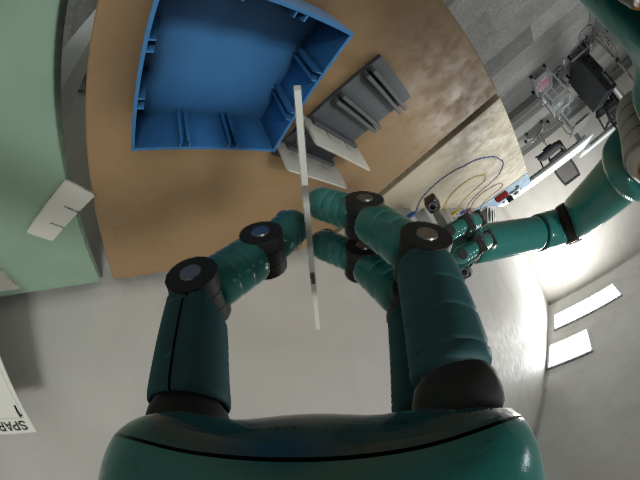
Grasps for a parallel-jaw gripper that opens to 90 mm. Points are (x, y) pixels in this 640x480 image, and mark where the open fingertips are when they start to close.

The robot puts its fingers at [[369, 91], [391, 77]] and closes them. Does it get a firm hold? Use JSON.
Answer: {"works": true}

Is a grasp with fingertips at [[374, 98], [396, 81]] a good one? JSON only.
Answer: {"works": true}

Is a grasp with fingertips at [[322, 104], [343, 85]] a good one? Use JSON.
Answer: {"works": false, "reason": "off_balance"}

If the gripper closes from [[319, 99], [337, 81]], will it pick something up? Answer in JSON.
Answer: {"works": false, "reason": "misses"}

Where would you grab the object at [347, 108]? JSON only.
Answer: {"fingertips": [[347, 120], [369, 102]]}

